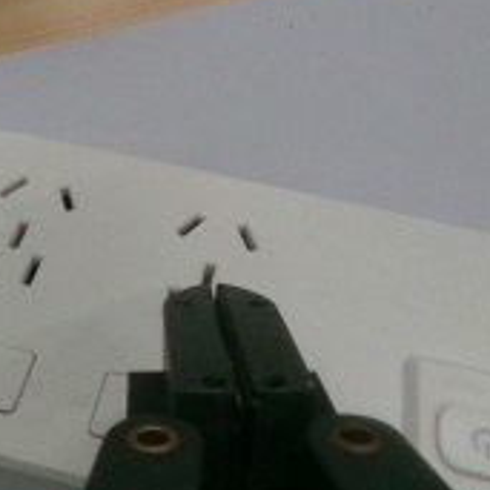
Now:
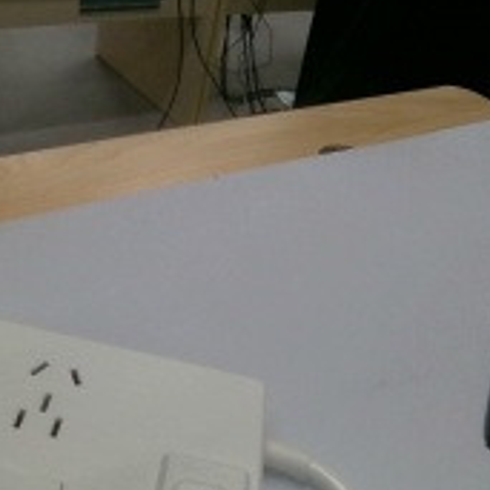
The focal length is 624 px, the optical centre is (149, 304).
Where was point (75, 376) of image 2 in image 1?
[247, 238]
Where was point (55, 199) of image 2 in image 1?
[161, 6]
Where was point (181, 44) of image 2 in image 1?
out of view
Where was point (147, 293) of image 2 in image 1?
[312, 122]
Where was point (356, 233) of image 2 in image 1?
out of view
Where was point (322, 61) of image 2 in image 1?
out of view
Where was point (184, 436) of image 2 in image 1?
[432, 331]
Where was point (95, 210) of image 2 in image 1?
[224, 12]
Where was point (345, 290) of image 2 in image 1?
out of view
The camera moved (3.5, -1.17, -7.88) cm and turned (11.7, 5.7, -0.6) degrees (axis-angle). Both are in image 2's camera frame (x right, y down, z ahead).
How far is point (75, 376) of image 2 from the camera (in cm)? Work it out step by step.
Same point in image 1: (247, 238)
Lens distortion: small
Without the rotation = (247, 238) rotated by (-11.7, -5.7, 0.6) degrees = (184, 367)
Parallax in x = 184 - 75 = 109 px
Pixels from centre = 184 - 149 = 35 px
Depth = (focal length * move right - pixels from centre * move ahead) / parallax = (624 * 3.5 - 35 * (-7.88)) / 109 = (2184 - (-275.8)) / 109 = 2459.8 / 109 = 22.6 cm
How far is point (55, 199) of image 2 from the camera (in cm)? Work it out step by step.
Same point in image 1: (161, 6)
Lens distortion: small
Without the rotation = (161, 6) rotated by (-11.7, -5.7, 0.6) degrees = (102, 150)
Parallax in y = 150 - 199 = -49 px
Pixels from centre = 150 - 304 = -154 px
Depth = (focal length * move down - pixels from centre * move ahead) / parallax = (624 * (-1.17) - (-154) * (-7.88)) / (-49) = (-730.08 - 1213.52) / (-49) = -1943.6 / (-49) = 39.7 cm
